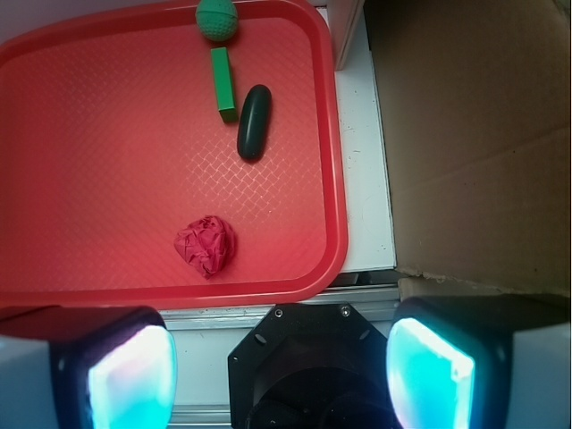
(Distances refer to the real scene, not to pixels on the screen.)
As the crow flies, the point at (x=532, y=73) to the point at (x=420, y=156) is 11 centimetres.
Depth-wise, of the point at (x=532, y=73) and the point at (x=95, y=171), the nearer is the point at (x=532, y=73).
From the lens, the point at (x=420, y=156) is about 22 centimetres away.
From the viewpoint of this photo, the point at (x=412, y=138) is 23 centimetres away.
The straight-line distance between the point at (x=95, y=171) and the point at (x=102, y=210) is 4 centimetres.
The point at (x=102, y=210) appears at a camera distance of 29 centimetres.
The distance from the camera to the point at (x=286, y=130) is 29 centimetres.
